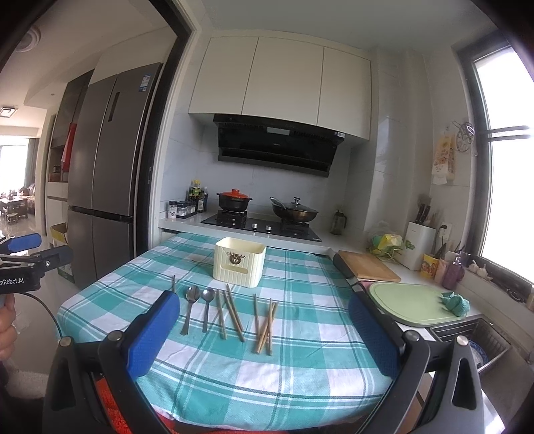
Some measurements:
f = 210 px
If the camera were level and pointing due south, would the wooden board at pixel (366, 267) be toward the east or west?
west
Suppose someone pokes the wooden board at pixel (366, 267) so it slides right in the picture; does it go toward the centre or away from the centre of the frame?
away from the centre
